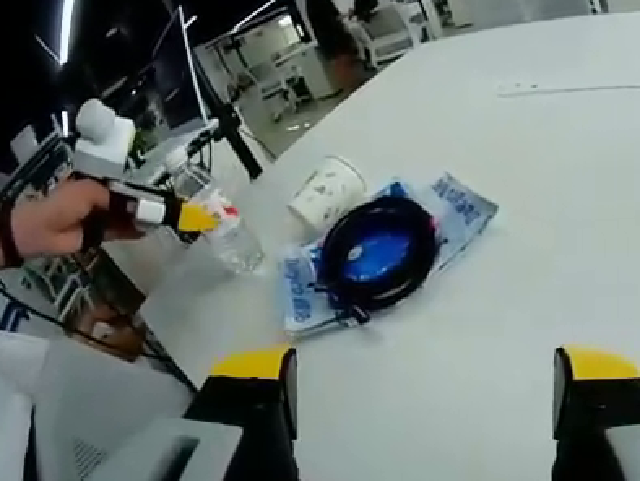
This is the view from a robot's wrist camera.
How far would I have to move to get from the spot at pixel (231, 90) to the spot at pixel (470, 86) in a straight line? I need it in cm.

535 centimetres

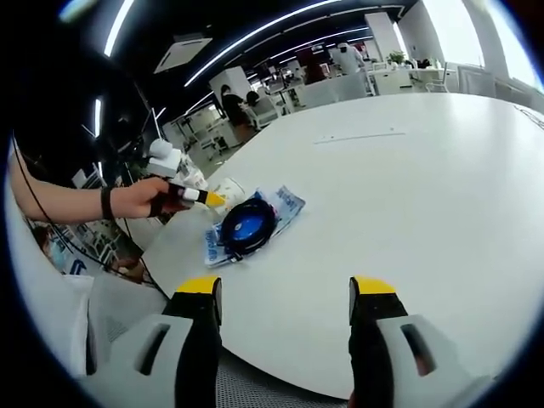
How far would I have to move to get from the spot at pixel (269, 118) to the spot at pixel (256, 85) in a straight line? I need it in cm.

262 centimetres

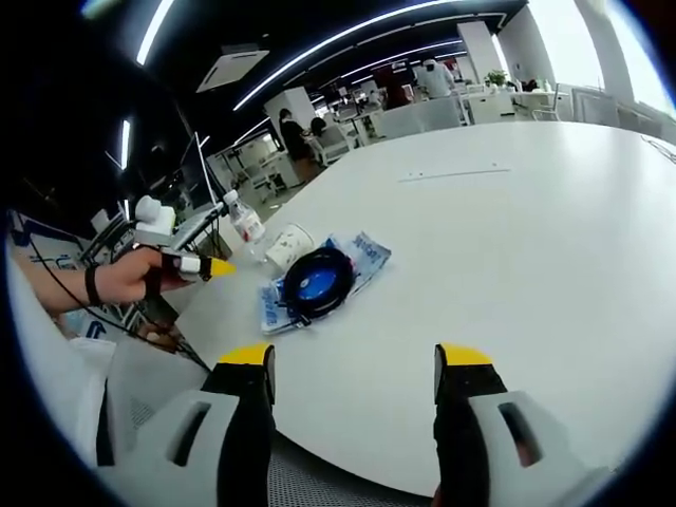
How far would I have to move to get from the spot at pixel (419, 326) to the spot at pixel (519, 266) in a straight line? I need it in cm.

15 centimetres

